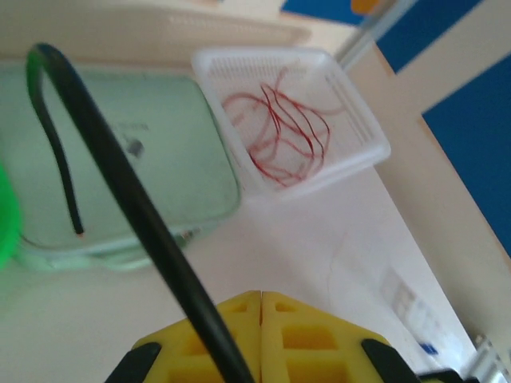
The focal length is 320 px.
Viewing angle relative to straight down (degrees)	39
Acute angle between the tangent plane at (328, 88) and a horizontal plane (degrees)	76
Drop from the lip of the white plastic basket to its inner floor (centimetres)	10
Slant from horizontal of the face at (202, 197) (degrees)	4
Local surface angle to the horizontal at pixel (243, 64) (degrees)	80
